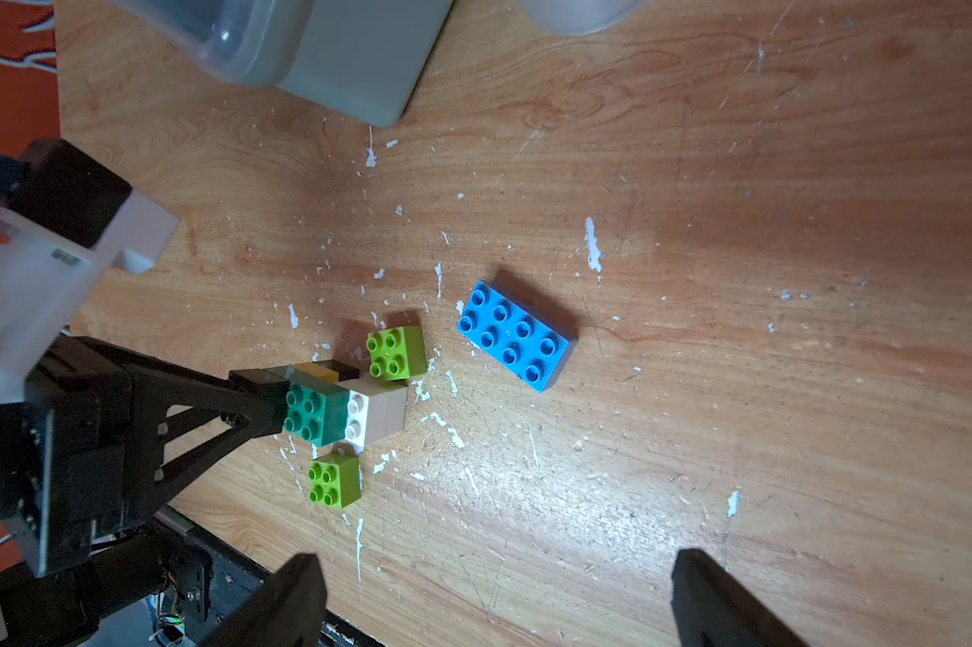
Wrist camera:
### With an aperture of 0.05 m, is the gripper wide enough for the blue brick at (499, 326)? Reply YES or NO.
YES

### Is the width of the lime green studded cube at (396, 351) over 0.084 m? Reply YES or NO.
NO

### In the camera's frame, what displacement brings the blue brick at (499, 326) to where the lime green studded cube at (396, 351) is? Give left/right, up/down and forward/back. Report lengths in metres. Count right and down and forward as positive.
(-0.067, 0.013, 0.038)

